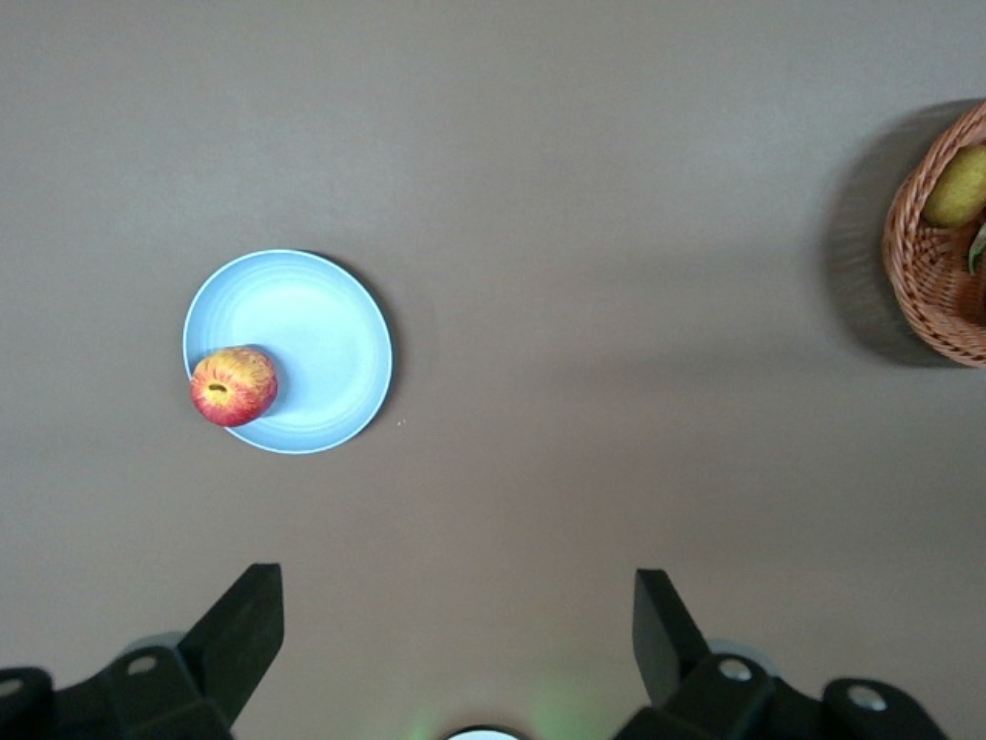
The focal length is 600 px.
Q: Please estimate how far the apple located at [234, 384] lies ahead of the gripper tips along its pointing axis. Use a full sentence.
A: Counting only the direction the gripper points, the apple located at [234, 384] is ahead of the jaw tips by 37.4 centimeters.
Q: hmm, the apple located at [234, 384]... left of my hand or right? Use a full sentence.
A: To grasp the apple located at [234, 384], the jaws have to slide left.
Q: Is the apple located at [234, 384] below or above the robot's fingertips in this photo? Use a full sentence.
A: The apple located at [234, 384] appears above the robot's fingertips in the photo.
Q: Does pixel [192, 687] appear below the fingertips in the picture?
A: Yes.
